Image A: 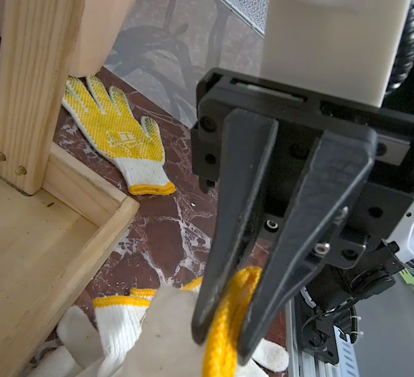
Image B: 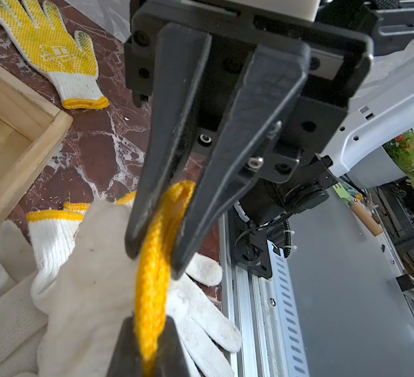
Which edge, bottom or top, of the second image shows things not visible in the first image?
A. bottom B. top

A

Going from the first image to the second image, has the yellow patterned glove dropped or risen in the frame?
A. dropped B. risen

B

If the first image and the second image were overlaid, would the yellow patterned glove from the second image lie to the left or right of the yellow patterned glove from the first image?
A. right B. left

B

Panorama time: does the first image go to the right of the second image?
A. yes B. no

B

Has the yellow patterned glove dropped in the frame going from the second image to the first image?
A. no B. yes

B

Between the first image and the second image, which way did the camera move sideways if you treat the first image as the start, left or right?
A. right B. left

A

